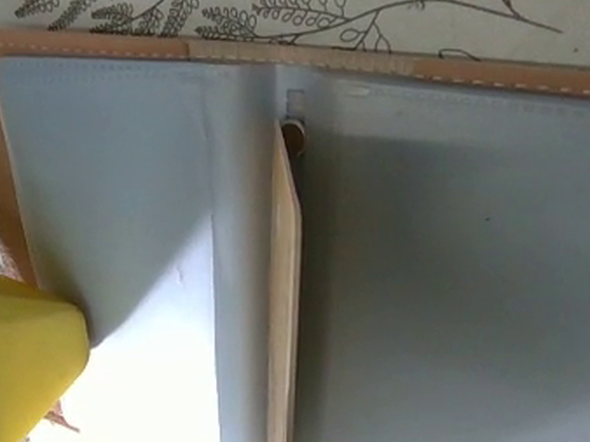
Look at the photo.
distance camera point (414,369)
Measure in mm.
Approximately 126 millimetres.

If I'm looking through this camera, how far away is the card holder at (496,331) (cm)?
Its depth is about 11.7 centimetres.

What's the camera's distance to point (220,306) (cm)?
14.1 centimetres.

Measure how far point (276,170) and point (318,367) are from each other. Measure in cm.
That's roughly 4.1 centimetres.

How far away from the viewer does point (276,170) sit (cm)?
It's about 12.5 centimetres away.

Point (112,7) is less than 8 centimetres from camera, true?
No.

